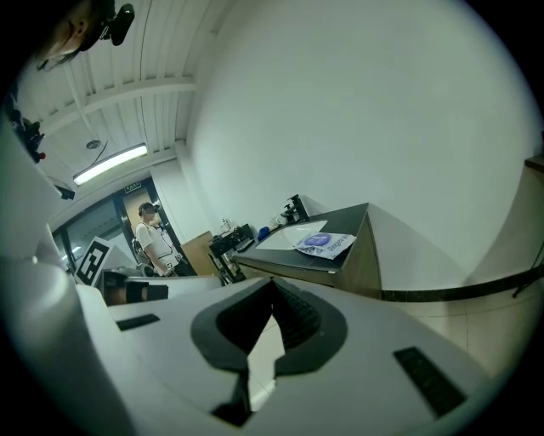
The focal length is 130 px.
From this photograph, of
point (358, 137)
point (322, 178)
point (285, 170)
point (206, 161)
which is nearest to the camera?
point (358, 137)

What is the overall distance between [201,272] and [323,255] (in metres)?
2.503

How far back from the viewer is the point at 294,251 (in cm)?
50.2

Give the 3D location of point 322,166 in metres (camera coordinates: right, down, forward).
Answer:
(0.281, -0.282, 0.667)

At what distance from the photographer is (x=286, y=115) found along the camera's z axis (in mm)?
661

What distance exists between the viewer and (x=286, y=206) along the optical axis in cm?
92.3

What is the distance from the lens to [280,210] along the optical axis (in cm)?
103.9

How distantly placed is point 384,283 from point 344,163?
0.791 metres

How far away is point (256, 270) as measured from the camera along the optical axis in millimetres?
686

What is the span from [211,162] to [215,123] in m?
0.543

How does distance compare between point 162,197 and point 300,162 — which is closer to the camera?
point 300,162

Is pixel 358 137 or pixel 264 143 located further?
pixel 264 143

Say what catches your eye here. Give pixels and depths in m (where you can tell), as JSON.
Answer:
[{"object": "pack", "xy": [324, 243], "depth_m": 0.380}, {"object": "person", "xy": [154, 238]}]

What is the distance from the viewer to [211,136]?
1.349 metres

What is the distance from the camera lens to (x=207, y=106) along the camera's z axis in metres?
1.163

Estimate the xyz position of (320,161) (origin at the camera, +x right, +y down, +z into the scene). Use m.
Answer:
(0.270, -0.309, 0.659)

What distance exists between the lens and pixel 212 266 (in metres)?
2.259

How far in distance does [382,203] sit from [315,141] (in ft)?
1.552
